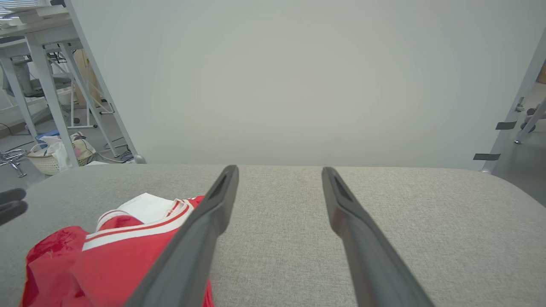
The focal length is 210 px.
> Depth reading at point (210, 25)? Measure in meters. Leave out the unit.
0.524
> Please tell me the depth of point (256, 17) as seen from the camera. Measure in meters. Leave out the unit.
0.493
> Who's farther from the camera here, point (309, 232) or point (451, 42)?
point (451, 42)
